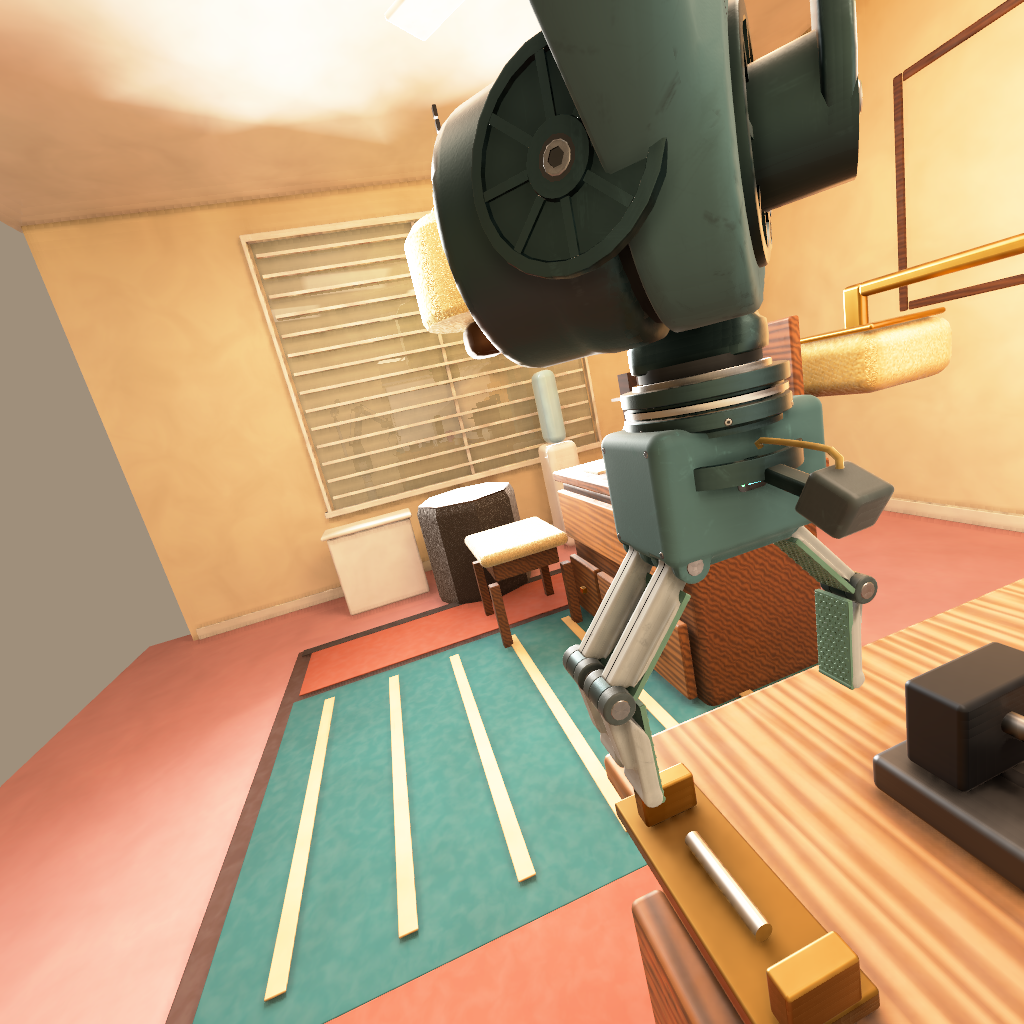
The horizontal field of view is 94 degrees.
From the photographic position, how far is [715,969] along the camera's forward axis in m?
0.360

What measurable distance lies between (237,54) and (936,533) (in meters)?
4.308

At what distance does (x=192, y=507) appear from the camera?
3.546 m

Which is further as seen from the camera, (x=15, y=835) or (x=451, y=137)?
(x=15, y=835)

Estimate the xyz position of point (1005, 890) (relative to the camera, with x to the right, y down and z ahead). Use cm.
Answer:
(39.4, 30.2, 37.6)

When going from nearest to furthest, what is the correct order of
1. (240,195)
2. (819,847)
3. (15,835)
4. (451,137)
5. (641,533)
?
(451,137) < (641,533) < (819,847) < (15,835) < (240,195)

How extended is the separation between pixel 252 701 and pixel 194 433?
2.065 metres

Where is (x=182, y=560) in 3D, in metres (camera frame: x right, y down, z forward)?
(-2.511, 0.370, 3.587)

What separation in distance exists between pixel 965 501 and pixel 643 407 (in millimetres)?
3569

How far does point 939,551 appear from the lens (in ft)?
8.192

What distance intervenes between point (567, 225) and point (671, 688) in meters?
1.996

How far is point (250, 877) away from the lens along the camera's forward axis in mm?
1451

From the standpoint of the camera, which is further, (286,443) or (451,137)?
(286,443)

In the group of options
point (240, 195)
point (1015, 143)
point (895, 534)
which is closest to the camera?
point (1015, 143)

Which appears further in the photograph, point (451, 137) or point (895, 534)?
point (895, 534)

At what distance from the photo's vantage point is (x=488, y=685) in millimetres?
2163

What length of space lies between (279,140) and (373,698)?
10.495 ft

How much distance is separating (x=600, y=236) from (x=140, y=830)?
8.412ft

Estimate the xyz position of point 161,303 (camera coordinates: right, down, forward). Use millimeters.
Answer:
(-2447, -1456, 3286)

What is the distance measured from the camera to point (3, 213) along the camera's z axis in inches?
112.40

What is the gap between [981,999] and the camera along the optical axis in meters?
0.321

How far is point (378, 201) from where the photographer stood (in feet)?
11.612

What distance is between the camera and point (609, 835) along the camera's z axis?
1.324m
